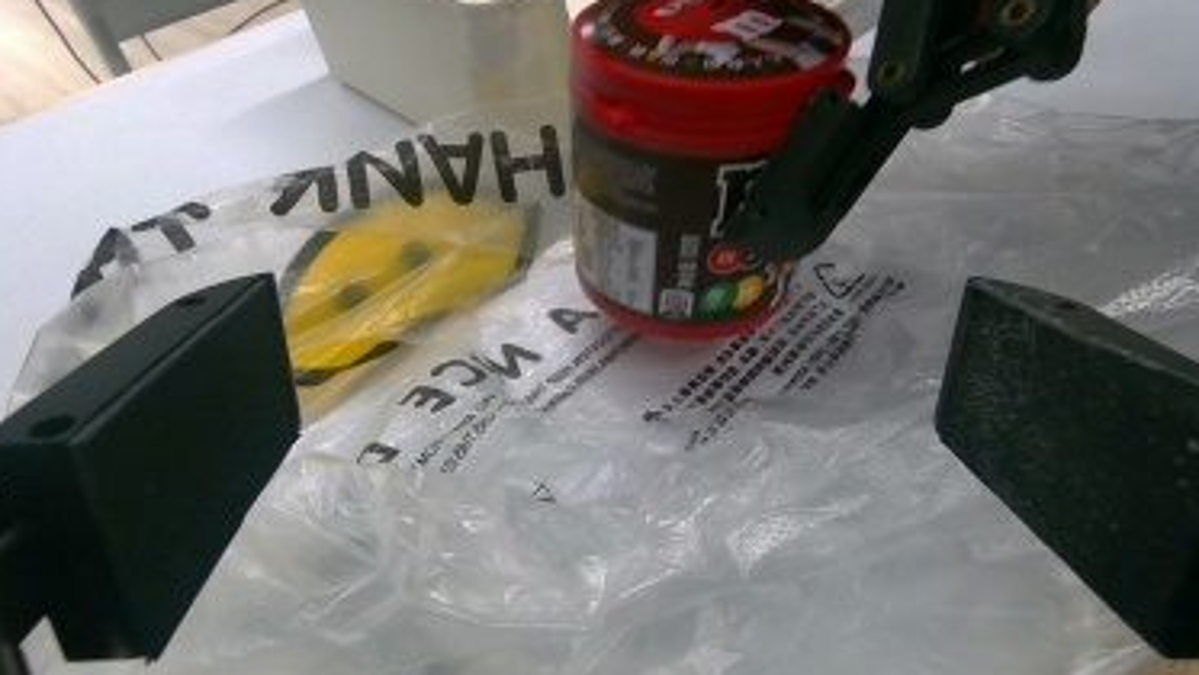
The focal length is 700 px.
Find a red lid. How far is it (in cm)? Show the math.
Pixel: (702, 56)
Endpoints: (573, 67), (840, 67)
Apparent size = 840 − 573 = 267 px
Physical size ≈ 5.8 cm
Depth = focal length × physical size ÷ apparent size = 700 × 5.8 ÷ 267 = 15.2 cm
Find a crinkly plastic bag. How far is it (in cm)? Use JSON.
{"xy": [586, 512], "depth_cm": 14.3}
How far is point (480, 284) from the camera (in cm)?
24.4
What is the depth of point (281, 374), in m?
0.09
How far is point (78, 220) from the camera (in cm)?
30.6
